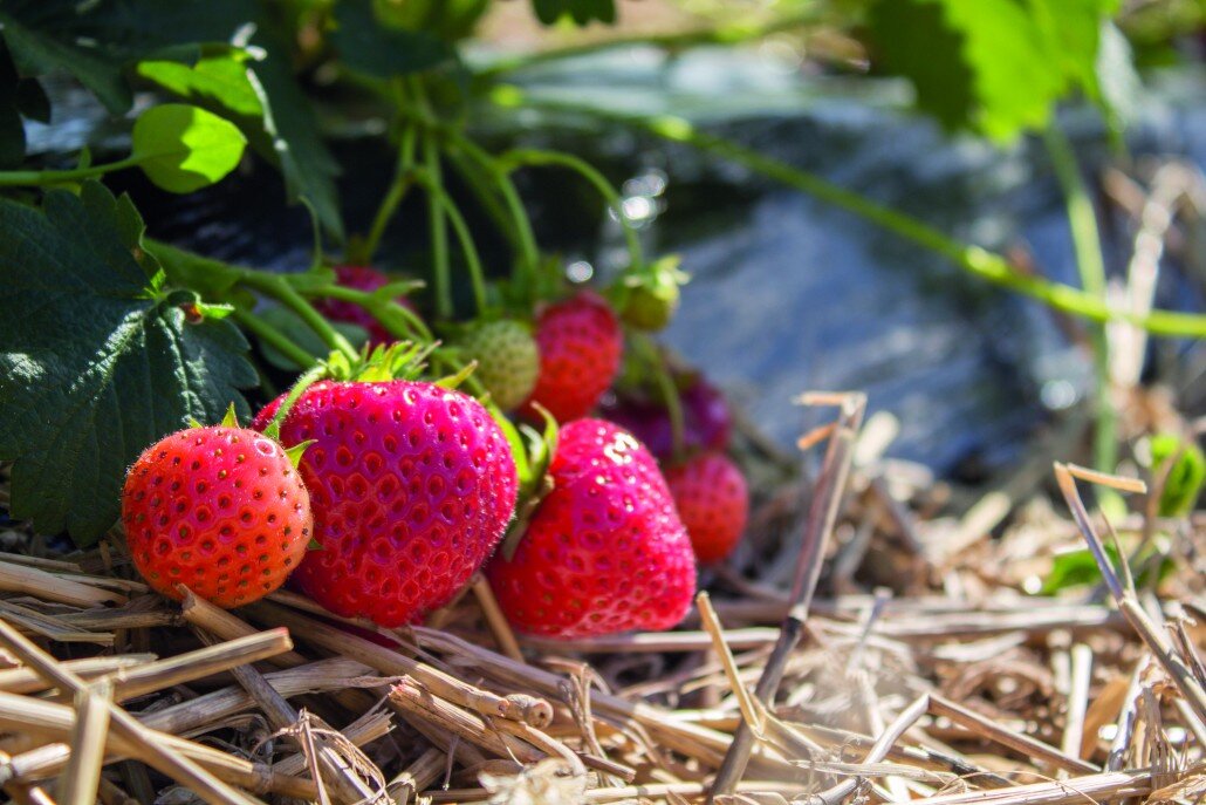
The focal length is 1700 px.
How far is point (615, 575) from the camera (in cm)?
26.7
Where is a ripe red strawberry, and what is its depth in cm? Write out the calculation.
Location: (398, 493)
Opposite edges: (389, 380), (408, 621)
Apparent span = sqrt((408 - 389)^2 + (621 - 380)^2) = 242 px
True span ≈ 3.5 cm
Distance from the camera = focal length * true span / apparent span = 1700 * 3.5 / 242 = 24.6 cm
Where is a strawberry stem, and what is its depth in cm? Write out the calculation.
Location: (438, 232)
Opposite edges: (429, 137), (445, 319)
Apparent span = sqrt((445 - 429)^2 + (319 - 137)^2) = 183 px
True span ≈ 3.2 cm
Distance from the camera = focal length * true span / apparent span = 1700 * 3.2 / 183 = 29.7 cm
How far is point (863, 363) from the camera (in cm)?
41.4
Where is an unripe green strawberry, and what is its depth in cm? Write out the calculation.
Location: (505, 360)
Opposite edges: (487, 322), (521, 401)
Apparent span = sqrt((521 - 487)^2 + (401 - 322)^2) = 86 px
True span ≈ 1.4 cm
Distance from the camera = focal length * true span / apparent span = 1700 * 1.4 / 86 = 27.7 cm
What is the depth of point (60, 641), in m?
0.235
